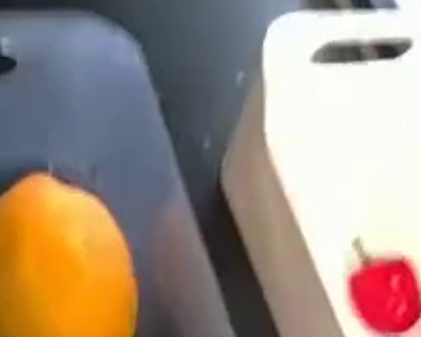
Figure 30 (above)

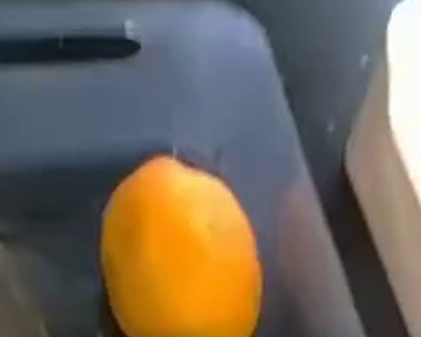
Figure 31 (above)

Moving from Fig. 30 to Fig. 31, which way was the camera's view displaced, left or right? left
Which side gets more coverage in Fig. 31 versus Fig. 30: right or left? left
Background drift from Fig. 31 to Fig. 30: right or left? left
